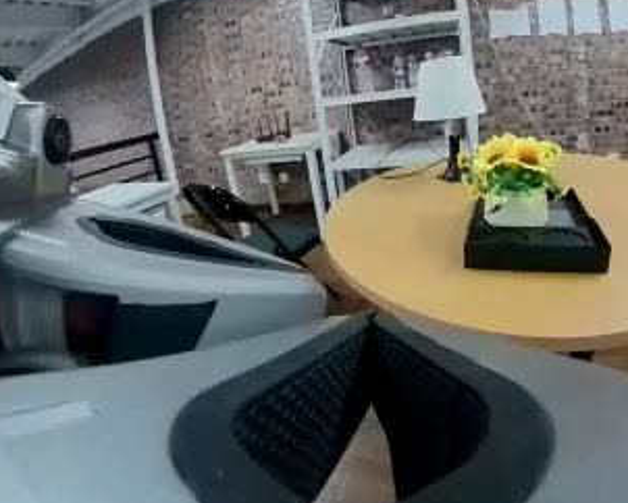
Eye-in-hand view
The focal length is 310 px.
Find the real distance, not the image one, between the flower at (514, 159) and the tray at (541, 244).
A) 16.7 cm B) 10.1 cm C) 6.1 cm
A)

Of the tray at (541, 244) and the flower at (514, 159), which one is farther from the camera?
A) the tray B) the flower
B)

Okay, how far behind pixel (545, 321) does pixel (506, 142) sit?
A) 15.0 cm B) 10.2 cm
A)

depth of pixel (604, 181)
A) 59.8 cm B) 96.4 cm C) 155.5 cm D) 250.7 cm
A)

